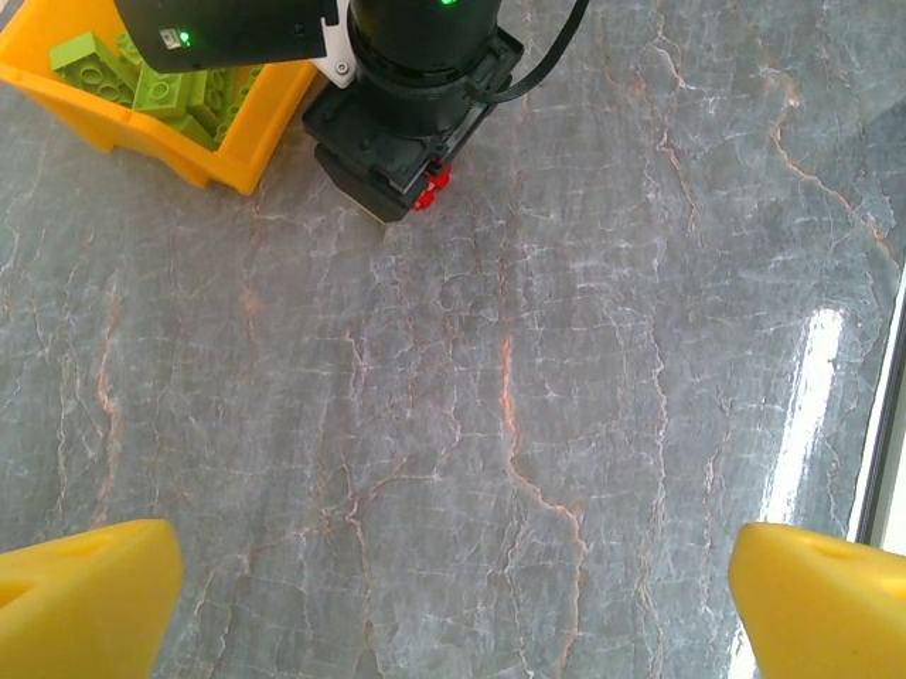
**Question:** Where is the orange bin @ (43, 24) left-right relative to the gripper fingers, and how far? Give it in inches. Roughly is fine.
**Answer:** 11 inches left

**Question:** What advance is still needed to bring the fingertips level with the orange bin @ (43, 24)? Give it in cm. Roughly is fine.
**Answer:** 34 centimeters

